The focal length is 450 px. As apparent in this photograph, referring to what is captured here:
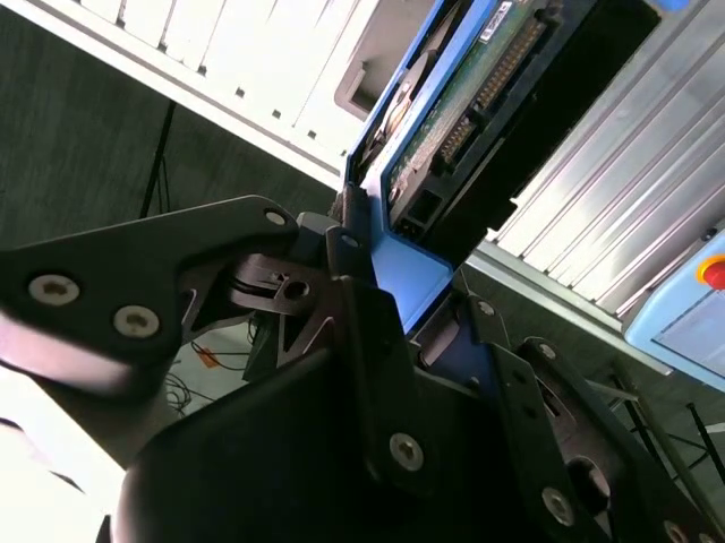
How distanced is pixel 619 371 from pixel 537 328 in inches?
14.81

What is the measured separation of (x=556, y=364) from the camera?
0.117m

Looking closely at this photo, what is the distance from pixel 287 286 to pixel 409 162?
0.199 ft

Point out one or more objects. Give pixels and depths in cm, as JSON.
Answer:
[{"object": "disk", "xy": [476, 101], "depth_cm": 11.1}]

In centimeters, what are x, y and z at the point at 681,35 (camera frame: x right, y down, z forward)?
(28.7, -20.9, 39.8)

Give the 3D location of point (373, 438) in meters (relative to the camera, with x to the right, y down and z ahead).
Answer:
(0.002, 0.025, 0.065)

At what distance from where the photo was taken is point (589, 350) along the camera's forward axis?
5.251ft

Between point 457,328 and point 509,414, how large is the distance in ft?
0.130

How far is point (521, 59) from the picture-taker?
103 mm

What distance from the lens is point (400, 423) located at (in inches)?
2.74

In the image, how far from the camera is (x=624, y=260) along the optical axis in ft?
1.713

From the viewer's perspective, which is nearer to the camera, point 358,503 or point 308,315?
point 358,503

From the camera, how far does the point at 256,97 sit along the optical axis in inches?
17.13

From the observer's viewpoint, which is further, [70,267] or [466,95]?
[466,95]

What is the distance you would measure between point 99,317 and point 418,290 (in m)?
0.087

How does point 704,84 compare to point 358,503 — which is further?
point 704,84

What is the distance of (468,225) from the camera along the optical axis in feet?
0.405

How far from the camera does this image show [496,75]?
0.352 feet
